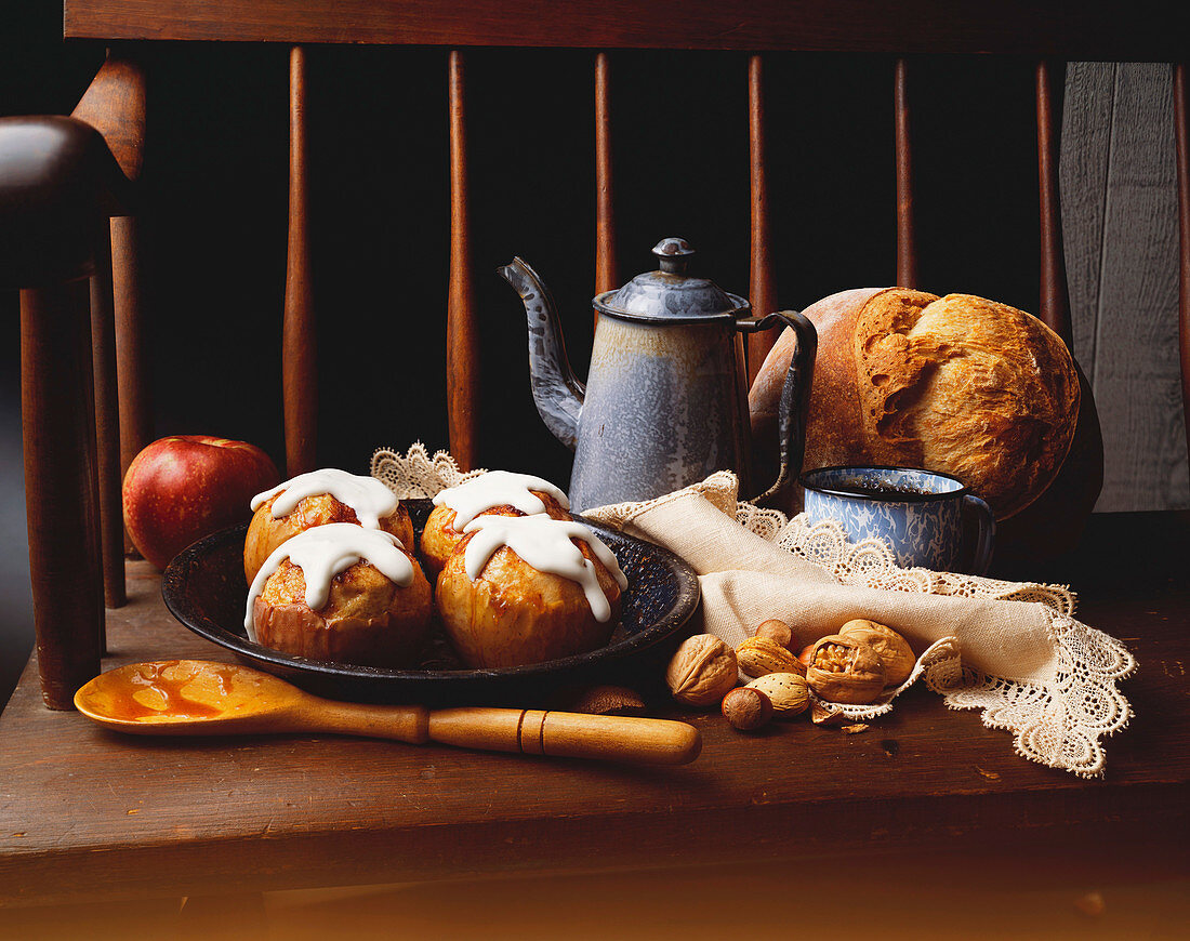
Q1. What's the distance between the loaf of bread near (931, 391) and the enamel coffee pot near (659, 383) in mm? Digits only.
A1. 167

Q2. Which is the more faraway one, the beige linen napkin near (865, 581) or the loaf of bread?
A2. loaf of bread

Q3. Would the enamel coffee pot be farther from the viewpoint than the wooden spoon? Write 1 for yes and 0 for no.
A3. 1

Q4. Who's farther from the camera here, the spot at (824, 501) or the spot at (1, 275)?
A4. spot at (824, 501)

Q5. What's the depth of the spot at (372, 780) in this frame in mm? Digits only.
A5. 630

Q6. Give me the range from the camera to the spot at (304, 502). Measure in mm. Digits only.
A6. 735

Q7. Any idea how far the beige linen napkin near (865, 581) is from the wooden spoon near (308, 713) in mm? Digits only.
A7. 279

